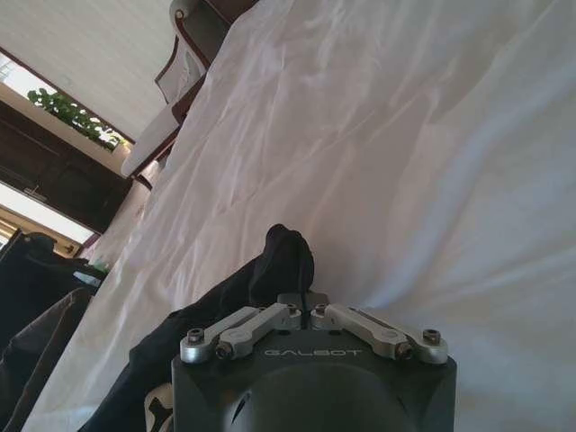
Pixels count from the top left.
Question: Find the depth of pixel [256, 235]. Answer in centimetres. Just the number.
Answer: 35.2

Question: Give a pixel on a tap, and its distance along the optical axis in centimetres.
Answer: not found

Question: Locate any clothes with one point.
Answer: [280, 261]

